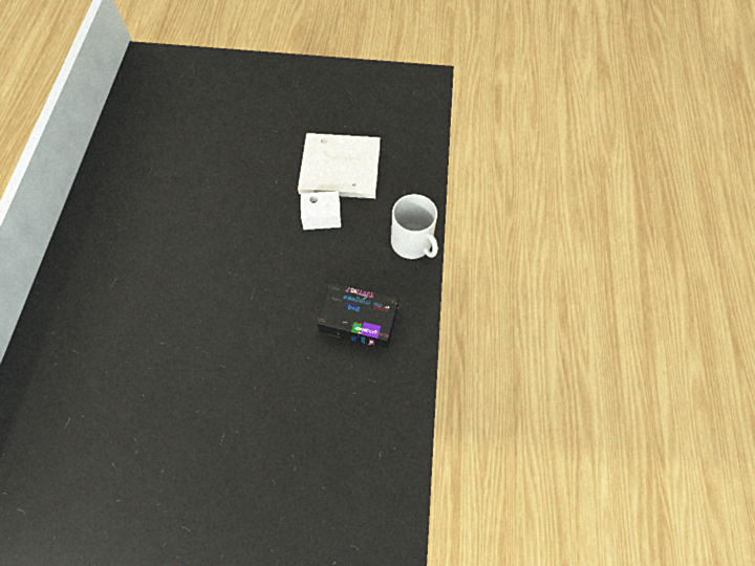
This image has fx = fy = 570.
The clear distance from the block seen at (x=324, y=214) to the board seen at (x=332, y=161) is 1.8 cm.
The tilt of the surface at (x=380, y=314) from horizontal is 0 degrees.
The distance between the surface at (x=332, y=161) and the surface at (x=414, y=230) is 24.2 cm.
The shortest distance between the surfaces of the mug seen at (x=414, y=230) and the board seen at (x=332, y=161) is 8.7 cm.
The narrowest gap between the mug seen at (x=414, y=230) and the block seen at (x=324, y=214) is 10.9 cm.
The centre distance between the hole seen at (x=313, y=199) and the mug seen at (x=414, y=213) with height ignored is 21.6 cm.
